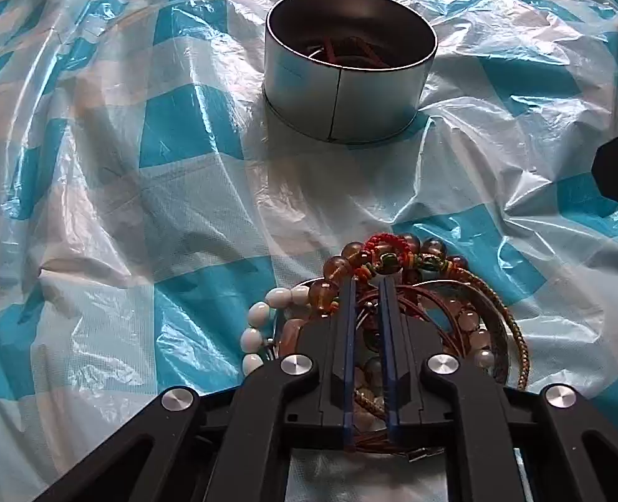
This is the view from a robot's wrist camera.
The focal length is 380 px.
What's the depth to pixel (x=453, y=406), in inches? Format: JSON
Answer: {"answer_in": 2.8}
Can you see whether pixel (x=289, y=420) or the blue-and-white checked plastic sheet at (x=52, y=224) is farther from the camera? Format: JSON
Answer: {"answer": "blue-and-white checked plastic sheet at (x=52, y=224)"}
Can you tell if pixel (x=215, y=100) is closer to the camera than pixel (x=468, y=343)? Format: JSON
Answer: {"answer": false}
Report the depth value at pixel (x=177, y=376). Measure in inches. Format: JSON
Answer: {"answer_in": 5.1}
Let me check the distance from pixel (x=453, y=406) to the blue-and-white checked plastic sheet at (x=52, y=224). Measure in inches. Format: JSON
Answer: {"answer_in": 7.2}
